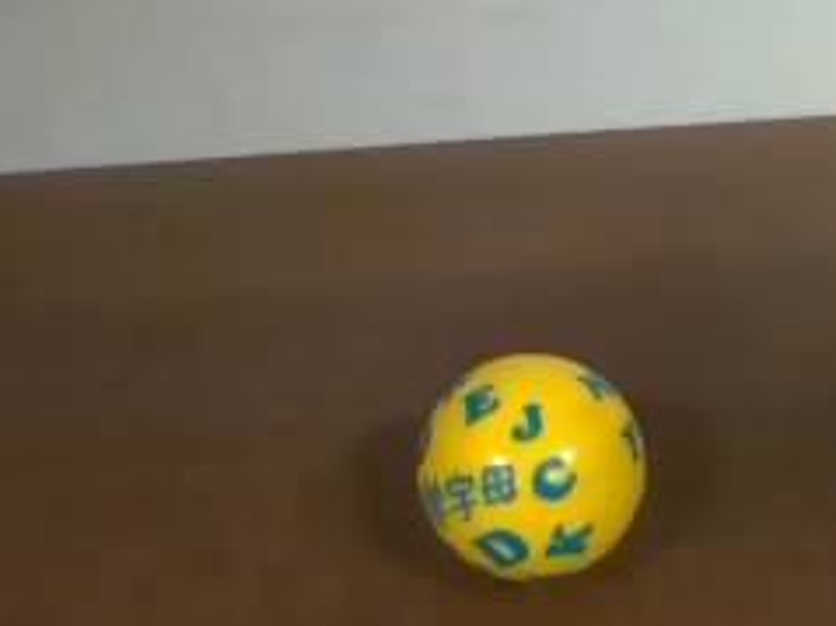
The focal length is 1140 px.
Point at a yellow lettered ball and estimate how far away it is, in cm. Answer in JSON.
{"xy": [529, 452], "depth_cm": 30.2}
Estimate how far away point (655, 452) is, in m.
0.385
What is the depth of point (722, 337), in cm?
44.5
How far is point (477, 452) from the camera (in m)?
0.304
